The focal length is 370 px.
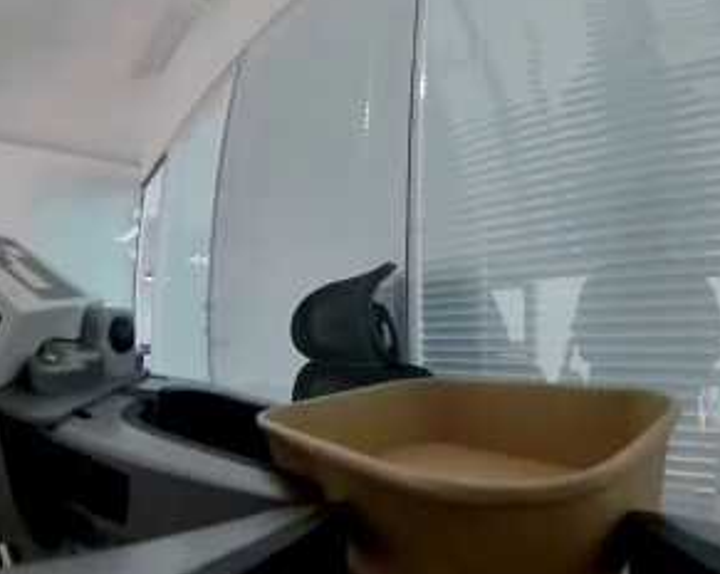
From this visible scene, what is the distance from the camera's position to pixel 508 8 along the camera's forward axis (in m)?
0.66

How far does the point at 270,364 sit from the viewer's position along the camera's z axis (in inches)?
45.76

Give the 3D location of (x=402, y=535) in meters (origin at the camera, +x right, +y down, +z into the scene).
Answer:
(0.006, 0.051, 0.068)

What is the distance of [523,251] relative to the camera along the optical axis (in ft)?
1.92

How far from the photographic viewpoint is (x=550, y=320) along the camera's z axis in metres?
0.54

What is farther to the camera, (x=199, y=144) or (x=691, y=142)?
(x=199, y=144)

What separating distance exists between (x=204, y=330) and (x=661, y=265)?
1.62 m

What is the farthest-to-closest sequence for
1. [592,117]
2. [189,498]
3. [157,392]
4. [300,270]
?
1. [300,270]
2. [592,117]
3. [157,392]
4. [189,498]

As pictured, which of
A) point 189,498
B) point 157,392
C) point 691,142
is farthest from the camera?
point 691,142

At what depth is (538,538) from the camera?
52 mm

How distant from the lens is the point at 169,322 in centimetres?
205.8

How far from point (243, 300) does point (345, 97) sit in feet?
2.36

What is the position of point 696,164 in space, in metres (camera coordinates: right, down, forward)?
(0.453, -0.197, 0.379)

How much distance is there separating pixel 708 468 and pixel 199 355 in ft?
5.77

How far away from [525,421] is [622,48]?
26.86 inches

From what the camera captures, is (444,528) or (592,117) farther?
(592,117)

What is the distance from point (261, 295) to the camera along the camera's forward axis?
1.24 metres

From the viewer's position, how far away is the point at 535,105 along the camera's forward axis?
1.940ft

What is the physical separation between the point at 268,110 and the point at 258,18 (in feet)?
2.25

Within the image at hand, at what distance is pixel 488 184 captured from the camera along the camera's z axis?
651mm

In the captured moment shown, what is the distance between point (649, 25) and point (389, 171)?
1.936 feet

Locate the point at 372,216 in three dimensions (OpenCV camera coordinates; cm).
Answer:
(2.5, -16.1, 87.4)

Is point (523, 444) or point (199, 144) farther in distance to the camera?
point (199, 144)
